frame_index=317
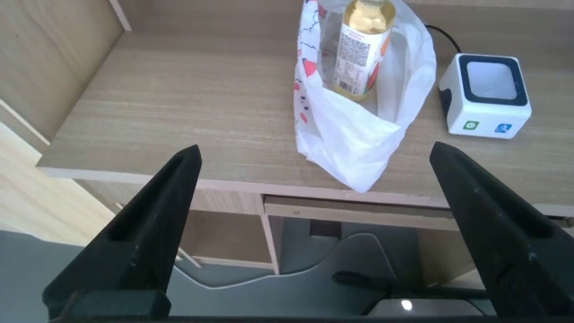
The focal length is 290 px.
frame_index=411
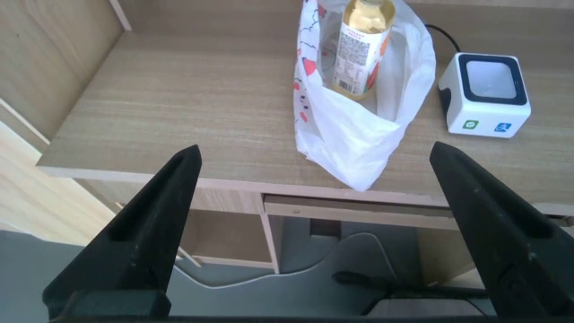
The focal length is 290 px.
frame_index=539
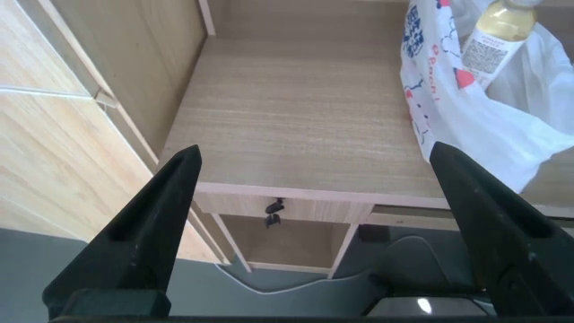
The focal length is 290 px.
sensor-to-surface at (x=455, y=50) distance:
0.341 m.
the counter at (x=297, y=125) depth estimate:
0.436 m.
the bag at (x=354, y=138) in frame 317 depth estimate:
0.310 m.
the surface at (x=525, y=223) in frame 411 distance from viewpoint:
0.085 m.
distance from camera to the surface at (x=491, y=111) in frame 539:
0.300 m.
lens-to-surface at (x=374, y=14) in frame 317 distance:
0.355 m.
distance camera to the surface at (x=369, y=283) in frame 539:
0.959 m.
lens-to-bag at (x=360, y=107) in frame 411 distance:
0.295 m.
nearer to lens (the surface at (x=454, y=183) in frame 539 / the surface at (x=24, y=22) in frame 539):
The surface at (x=454, y=183) in frame 539.
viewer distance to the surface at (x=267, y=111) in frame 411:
0.454 m.
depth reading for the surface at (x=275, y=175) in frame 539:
0.390 m.
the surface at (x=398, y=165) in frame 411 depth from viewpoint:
0.405 m.
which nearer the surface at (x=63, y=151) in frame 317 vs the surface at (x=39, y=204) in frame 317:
The surface at (x=63, y=151) in frame 317.
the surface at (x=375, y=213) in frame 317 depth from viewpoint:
0.457 m.
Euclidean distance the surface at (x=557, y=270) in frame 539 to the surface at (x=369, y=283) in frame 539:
0.977 m.
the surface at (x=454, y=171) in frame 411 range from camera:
0.109 m.
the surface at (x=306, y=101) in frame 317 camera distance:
0.429 m.
